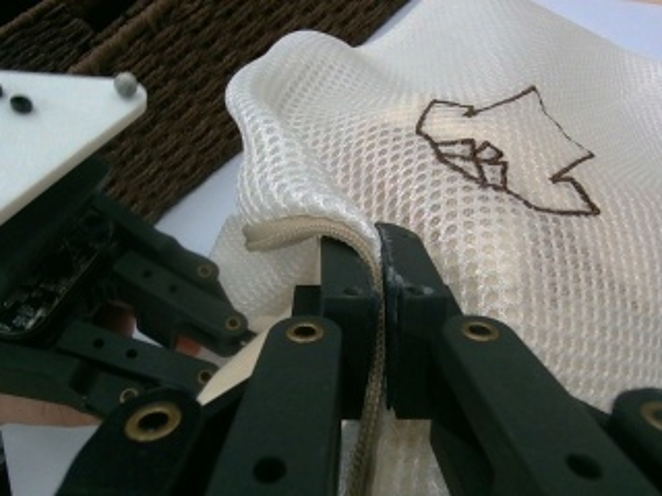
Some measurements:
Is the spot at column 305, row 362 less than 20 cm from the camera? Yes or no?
yes

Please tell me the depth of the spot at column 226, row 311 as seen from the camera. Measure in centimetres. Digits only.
16.0

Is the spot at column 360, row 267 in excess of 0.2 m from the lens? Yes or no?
no

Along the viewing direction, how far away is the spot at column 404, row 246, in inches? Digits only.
3.8

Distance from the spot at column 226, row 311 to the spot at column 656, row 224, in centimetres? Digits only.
15.2

